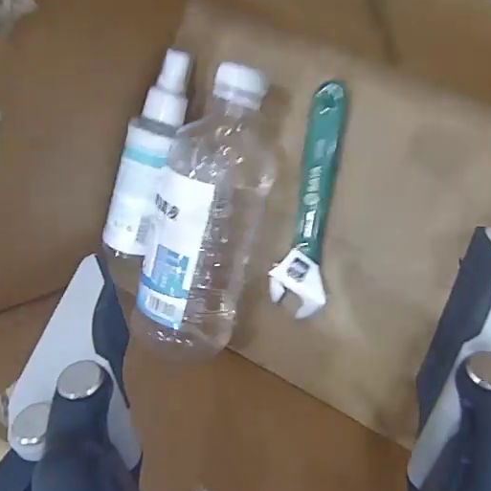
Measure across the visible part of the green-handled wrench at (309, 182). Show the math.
Real size ≈ 13.3 cm
Edges: (296, 295), (320, 87)
Apparent size = √((320 - 296)² + (295 - 87)²) = 209 px
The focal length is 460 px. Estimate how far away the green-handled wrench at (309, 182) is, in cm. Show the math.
Depth = focal length · real size / apparent size = 460 · 13.3 / 209 = 29.3 cm
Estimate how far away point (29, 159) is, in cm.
24.1
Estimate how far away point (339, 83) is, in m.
0.27
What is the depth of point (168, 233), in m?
0.27
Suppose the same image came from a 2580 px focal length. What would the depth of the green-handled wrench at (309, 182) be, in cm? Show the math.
Depth = focal length · real size / apparent size = 2580 · 13.3 / 209 = 164.2 cm
